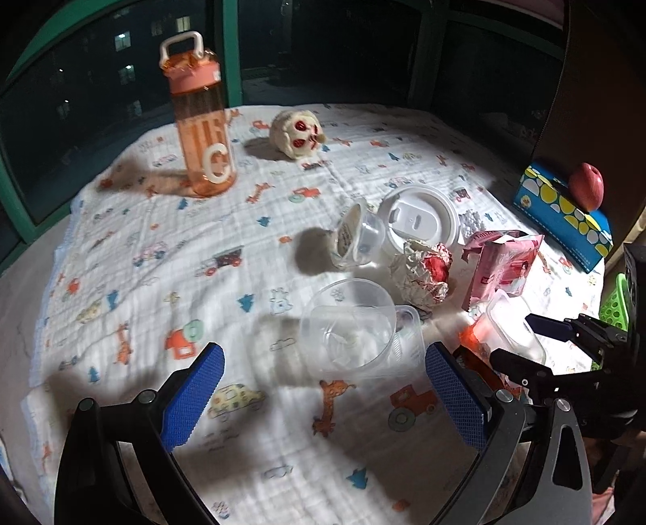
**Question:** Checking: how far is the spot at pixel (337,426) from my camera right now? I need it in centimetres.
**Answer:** 16.1 cm.

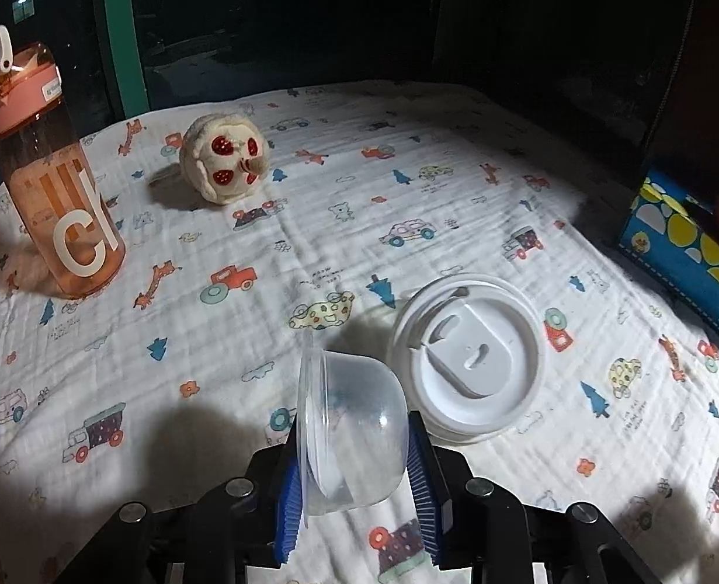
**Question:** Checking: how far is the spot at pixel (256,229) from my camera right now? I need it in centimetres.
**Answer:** 30.3 cm.

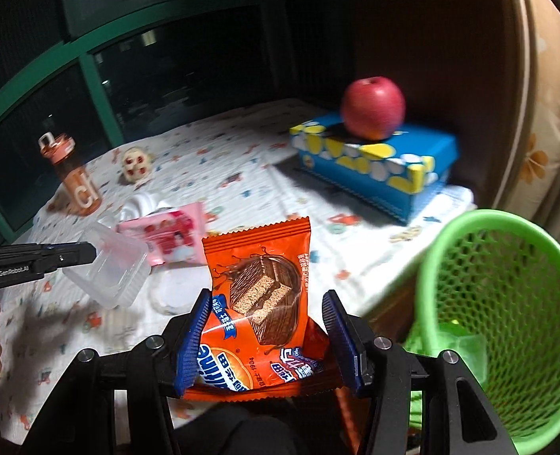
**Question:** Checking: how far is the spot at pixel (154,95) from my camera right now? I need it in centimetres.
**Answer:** 62.4 cm.

